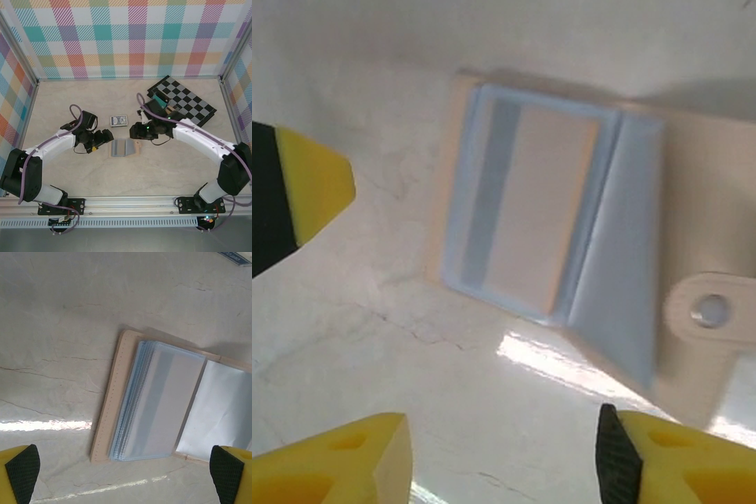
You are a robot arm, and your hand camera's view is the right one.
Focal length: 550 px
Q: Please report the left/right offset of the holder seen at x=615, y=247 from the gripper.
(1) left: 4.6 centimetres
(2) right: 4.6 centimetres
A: 2
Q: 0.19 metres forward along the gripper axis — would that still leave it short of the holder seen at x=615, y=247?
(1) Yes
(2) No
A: 2
